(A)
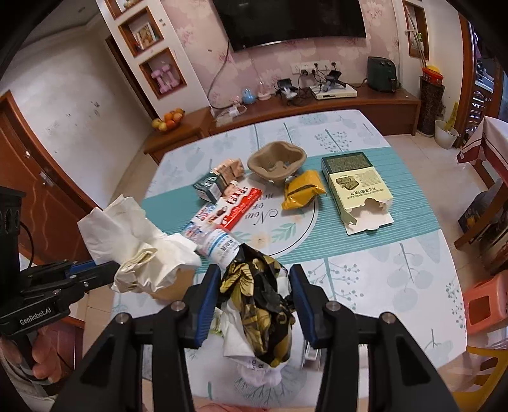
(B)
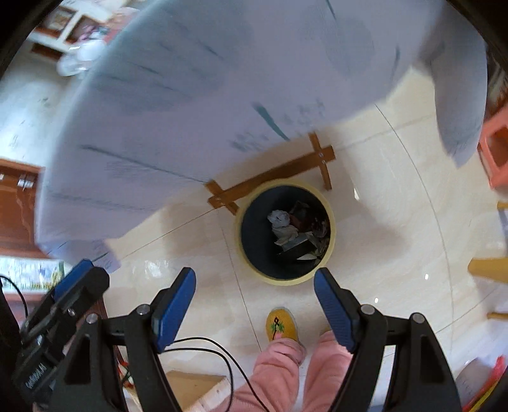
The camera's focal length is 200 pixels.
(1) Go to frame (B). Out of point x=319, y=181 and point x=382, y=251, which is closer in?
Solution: Point x=382, y=251.
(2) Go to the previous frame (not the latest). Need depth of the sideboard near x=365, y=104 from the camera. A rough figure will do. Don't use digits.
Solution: One thousand fifty-three millimetres.
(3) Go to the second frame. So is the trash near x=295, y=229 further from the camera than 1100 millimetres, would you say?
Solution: No.
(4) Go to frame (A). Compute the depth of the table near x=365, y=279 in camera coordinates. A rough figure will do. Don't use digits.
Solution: Two hundred thirty millimetres.
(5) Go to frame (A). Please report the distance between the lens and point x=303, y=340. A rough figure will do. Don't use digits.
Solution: Two hundred ten millimetres.
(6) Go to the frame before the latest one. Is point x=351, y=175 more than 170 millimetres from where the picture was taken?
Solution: Yes.
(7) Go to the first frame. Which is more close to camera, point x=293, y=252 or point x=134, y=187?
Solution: Point x=293, y=252.
